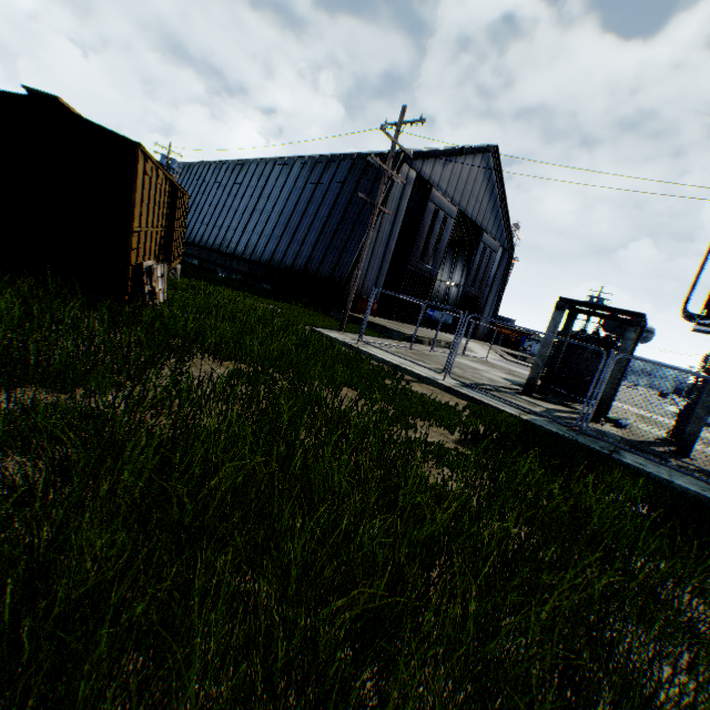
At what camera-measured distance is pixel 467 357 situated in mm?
21219

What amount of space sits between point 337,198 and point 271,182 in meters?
9.56

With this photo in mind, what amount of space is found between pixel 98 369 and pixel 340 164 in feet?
86.8

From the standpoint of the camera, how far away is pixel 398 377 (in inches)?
392

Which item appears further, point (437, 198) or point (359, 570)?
point (437, 198)

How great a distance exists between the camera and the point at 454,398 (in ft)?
31.6

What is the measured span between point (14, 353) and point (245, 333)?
5054 mm

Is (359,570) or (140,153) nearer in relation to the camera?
(359,570)

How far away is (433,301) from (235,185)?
2802cm

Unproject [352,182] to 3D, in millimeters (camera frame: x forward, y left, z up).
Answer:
(25297, 198, 12293)

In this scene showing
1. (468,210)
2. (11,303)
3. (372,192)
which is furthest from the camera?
(468,210)

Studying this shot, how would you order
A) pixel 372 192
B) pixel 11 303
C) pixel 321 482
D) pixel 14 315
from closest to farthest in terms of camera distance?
pixel 321 482 → pixel 14 315 → pixel 11 303 → pixel 372 192

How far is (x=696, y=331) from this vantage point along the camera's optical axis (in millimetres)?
11570

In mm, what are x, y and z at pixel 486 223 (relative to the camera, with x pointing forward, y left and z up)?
(34625, -12822, 12822)

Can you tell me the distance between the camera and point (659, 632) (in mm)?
2236

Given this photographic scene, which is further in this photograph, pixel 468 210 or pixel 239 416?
pixel 468 210

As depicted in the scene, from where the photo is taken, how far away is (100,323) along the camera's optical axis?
6.07m

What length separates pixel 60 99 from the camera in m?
6.64

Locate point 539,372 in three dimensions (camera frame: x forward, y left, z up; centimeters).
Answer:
(1263, -657, -61)

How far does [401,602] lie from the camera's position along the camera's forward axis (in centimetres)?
198

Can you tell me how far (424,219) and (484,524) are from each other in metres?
27.0

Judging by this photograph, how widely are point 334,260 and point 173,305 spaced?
16394mm

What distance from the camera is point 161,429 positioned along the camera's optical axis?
284 centimetres
